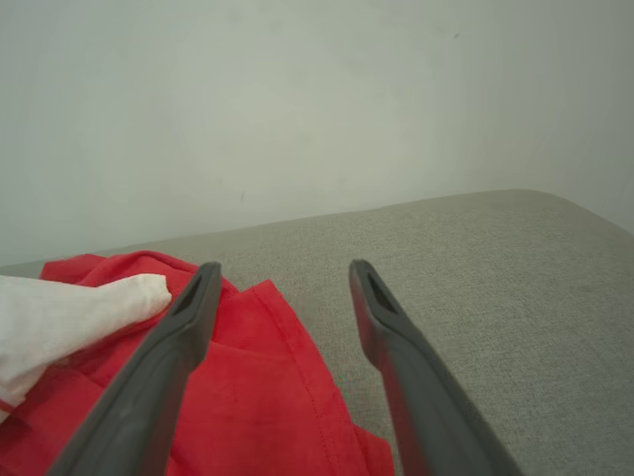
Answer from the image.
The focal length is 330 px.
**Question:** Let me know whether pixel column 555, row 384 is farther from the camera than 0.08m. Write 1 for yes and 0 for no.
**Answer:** 1

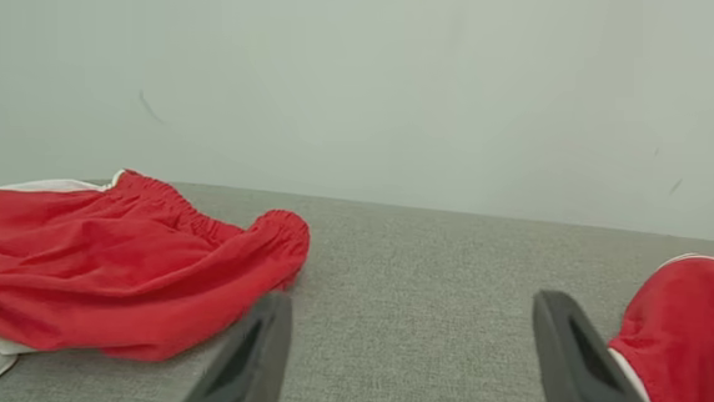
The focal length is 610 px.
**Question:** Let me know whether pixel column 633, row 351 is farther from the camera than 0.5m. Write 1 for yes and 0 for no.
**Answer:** 0

